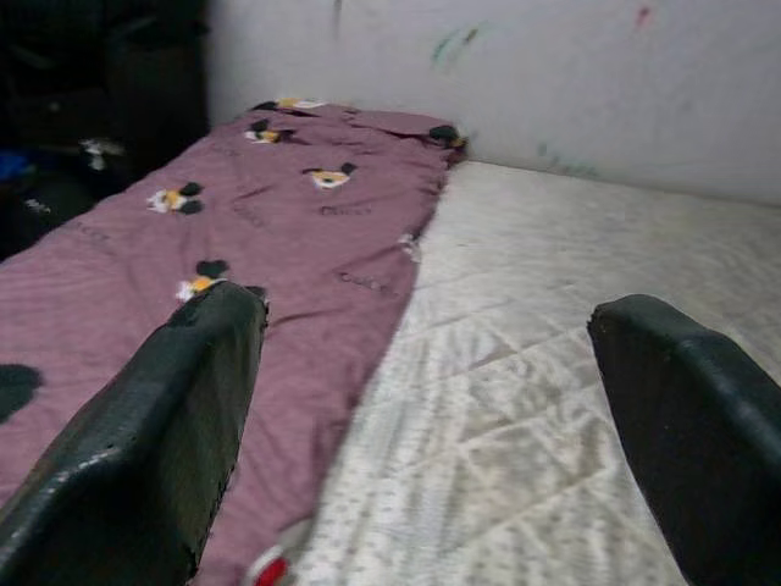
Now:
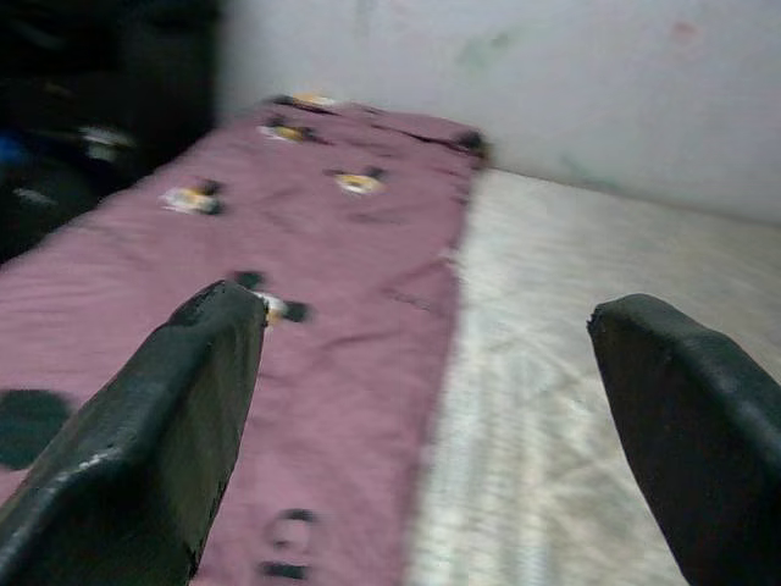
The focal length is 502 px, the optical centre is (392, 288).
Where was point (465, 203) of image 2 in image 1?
[435, 193]
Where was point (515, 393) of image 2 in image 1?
[453, 362]
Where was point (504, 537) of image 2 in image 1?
[416, 483]
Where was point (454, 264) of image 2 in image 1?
[414, 249]
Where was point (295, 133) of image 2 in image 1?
[277, 136]
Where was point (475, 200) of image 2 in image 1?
[446, 191]
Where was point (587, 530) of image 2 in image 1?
[497, 478]
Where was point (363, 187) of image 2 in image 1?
[335, 182]
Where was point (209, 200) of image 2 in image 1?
[187, 201]
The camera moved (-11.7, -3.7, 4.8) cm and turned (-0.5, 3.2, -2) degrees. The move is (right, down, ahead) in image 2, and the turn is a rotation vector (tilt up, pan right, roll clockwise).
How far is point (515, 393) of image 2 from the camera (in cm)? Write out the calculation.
Same point in image 1: (453, 362)
Lens distortion: small
Without the rotation = (453, 362) rotated by (0.5, -3.2, 2) degrees = (422, 359)
Disparity in x = 422 − 515 = -93 px
Pixels from centre = 422 − 392 = 30 px
Depth = (focal length × move right − pixels from centre × move ahead) ÷ disparity = (502 × (-11.7) − 30 × 4.8) ÷ (-93) = (-5873.4 − 144) ÷ (-93) = -6017.4 ÷ (-93) = 64.7 cm
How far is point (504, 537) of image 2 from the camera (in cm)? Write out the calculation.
Same point in image 1: (416, 483)
Lens distortion: small
Without the rotation = (416, 483) rotated by (0.5, -3.2, 2) degrees = (381, 478)
Disparity in x = 381 − 504 = -123 px
Pixels from centre = 381 − 392 = -11 px
Depth = (focal length × move right − pixels from centre × move ahead) ÷ disparity = (502 × (-11.7) − (-11) × 4.8) ÷ (-123) = (-5873.4 − (-52.8)) ÷ (-123) = -5820.6 ÷ (-123) = 47.3 cm
